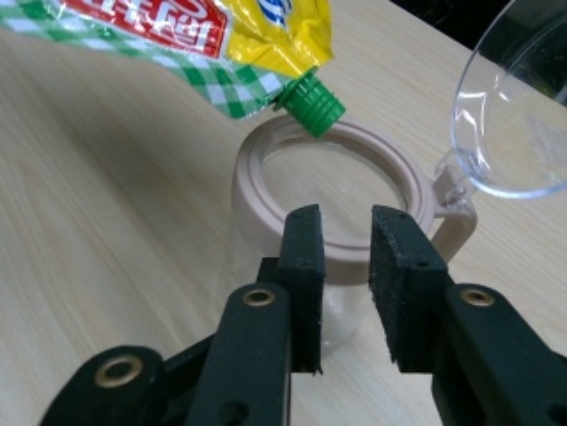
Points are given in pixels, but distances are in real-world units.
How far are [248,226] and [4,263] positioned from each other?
0.14 meters

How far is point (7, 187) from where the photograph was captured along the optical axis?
0.23 meters

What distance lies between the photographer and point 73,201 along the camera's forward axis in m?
0.23

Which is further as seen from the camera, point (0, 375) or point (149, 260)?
point (149, 260)

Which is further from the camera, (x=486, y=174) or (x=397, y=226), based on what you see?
(x=486, y=174)

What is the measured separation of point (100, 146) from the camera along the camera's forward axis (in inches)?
10.46

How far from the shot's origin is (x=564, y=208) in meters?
0.32

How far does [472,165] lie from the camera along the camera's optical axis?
14.3 cm

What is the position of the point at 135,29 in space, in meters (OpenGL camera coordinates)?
(-0.043, 0.054, -0.116)

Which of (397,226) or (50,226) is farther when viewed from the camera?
(50,226)

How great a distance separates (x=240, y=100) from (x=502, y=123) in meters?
0.10

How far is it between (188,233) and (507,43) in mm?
186

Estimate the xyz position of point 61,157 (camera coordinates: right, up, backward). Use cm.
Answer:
(-14.0, 3.5, -25.4)

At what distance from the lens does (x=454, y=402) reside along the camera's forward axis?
65mm

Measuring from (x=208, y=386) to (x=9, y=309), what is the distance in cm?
18.1

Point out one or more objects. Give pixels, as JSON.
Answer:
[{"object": "clear jar", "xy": [248, 167]}]

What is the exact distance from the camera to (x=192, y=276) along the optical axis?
21.5 centimetres

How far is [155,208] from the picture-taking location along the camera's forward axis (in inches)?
9.44
